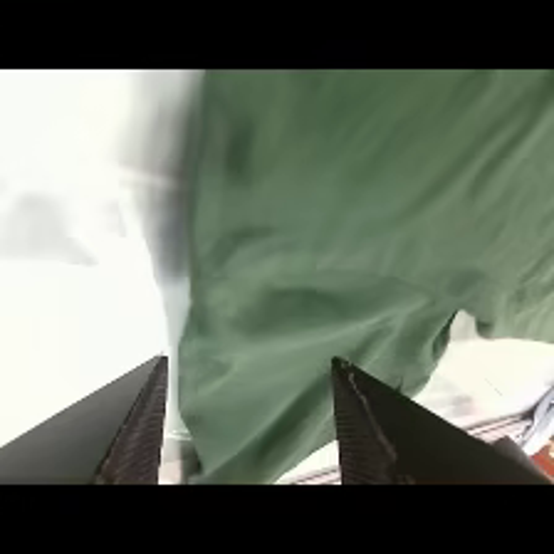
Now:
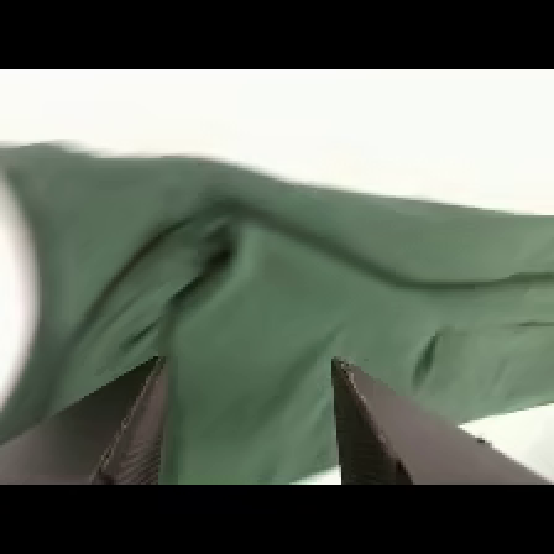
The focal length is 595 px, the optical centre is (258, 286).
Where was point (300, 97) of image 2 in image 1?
out of view
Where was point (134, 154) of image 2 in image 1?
out of view
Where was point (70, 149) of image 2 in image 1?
out of view
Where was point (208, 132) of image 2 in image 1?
out of view
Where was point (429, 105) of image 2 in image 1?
out of view
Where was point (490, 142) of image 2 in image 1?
out of view
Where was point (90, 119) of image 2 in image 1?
out of view
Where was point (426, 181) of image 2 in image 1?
out of view
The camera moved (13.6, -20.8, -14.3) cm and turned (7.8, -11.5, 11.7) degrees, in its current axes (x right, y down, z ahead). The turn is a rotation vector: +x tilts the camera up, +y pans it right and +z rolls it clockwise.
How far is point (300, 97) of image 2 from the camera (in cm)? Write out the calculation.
Same point in image 1: out of view, so can't triangulate
Depth ≈ 24.6 cm
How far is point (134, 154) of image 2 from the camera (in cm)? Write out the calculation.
Same point in image 1: out of view, so can't triangulate
Depth ≈ 21.8 cm
